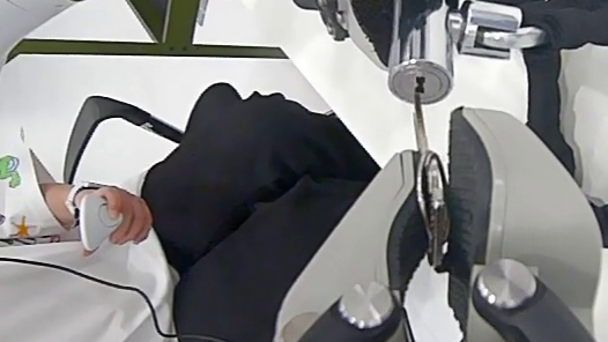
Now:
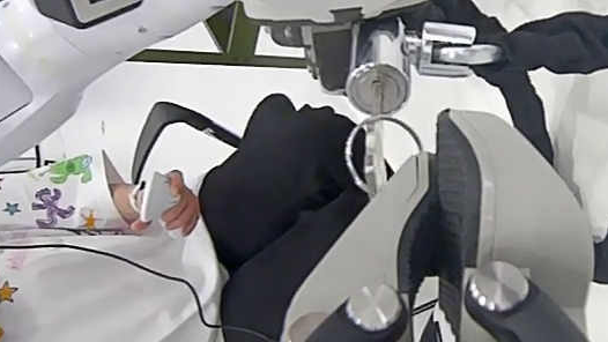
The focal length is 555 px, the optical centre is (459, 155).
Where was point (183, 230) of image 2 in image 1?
[132, 236]
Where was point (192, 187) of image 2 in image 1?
[131, 187]
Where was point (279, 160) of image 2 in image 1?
[229, 151]
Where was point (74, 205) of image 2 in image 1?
[3, 212]
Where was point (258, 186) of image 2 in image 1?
[208, 181]
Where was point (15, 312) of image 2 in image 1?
out of view
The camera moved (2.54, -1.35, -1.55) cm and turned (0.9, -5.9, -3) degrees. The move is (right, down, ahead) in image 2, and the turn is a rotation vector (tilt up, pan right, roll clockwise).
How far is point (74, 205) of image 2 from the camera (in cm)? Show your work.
Match in image 1: (3, 212)
Lens distortion: too large to triangulate
Depth ~ 77.4 cm
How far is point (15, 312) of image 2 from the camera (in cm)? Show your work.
Match in image 1: out of view, so can't triangulate
Depth ~ 70.0 cm
